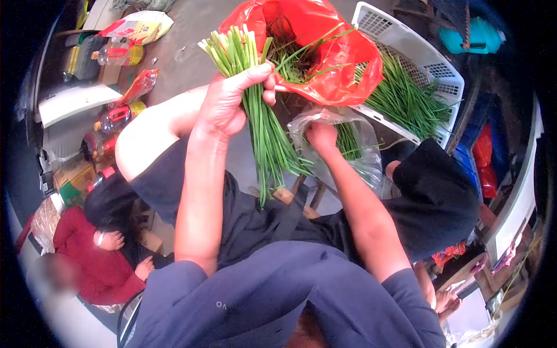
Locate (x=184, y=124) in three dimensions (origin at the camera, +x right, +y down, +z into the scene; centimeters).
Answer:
(-17.0, -10.0, 28.3)

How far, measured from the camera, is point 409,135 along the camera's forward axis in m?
0.427

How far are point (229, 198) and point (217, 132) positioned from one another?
0.139 metres

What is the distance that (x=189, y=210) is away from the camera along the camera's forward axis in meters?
0.239

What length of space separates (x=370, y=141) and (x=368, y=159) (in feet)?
0.184

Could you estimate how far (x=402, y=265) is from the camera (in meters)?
0.195

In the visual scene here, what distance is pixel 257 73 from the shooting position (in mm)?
188

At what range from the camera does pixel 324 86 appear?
31.9 centimetres

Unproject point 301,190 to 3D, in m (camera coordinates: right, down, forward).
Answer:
(0.059, 0.030, 0.433)

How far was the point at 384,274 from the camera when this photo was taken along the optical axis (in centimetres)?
19.6

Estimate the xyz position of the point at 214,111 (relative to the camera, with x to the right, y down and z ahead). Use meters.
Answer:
(-0.075, -0.080, 0.192)

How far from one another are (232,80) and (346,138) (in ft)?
1.456

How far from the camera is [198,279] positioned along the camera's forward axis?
19.8cm

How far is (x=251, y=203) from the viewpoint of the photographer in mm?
356

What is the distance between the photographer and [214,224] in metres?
0.269
